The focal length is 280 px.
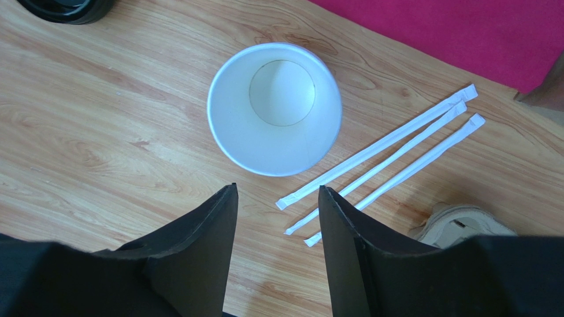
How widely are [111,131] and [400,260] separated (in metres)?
0.352

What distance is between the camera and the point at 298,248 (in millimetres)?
363

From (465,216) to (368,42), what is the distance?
7.68 inches

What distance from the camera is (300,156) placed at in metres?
0.214

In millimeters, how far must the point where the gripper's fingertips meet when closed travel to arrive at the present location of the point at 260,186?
189

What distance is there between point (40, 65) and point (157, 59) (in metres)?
0.132

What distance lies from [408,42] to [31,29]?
378 millimetres

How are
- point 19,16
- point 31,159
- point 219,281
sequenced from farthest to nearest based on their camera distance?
point 31,159
point 19,16
point 219,281

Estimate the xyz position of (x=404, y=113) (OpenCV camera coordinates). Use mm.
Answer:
(132, -46, 297)

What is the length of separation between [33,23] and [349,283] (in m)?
0.383

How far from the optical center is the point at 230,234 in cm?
12.8

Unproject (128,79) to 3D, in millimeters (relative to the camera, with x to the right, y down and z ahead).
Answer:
(-161, -84, 302)

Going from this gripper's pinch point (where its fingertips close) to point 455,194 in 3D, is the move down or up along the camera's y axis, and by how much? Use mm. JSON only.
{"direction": "down", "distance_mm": 26}

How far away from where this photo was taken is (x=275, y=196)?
1.114ft

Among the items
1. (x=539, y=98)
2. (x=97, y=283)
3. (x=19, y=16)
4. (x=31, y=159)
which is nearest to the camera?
(x=97, y=283)

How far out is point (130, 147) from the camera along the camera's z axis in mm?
329

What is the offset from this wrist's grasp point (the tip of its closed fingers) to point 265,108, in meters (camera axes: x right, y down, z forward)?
(-0.012, -0.067, 0.138)

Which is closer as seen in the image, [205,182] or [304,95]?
[304,95]

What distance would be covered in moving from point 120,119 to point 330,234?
295 mm

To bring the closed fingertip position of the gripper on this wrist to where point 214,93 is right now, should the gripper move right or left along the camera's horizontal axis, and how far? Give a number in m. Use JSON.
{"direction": "left", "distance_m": 0.042}

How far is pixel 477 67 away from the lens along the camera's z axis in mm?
263

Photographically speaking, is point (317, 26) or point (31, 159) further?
point (31, 159)

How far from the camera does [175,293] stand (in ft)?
0.210

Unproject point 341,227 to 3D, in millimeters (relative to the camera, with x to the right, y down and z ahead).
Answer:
(20, 23, 91)

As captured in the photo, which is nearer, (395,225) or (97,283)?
(97,283)

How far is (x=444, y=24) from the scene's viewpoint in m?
0.250

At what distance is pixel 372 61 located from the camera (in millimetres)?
281
